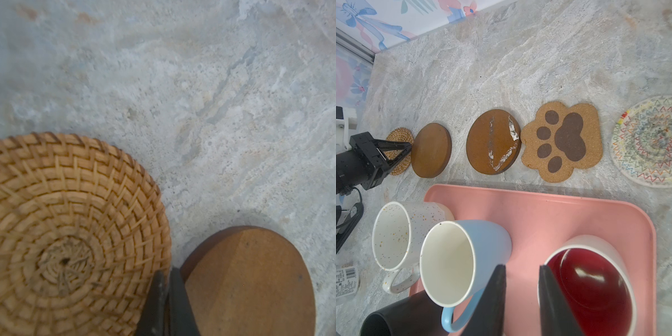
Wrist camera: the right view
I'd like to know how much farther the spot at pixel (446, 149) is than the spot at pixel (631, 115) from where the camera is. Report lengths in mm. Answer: approx. 159mm
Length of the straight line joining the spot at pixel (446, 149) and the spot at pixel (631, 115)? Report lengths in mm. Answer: approx. 325mm
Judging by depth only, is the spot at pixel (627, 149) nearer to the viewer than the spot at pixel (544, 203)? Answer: yes
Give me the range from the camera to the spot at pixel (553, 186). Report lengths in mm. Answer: approx. 280mm
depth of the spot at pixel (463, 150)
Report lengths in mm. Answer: approx. 384mm
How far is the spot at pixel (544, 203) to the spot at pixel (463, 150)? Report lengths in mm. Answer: approx. 193mm
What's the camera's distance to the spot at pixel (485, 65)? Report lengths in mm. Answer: approx. 396mm
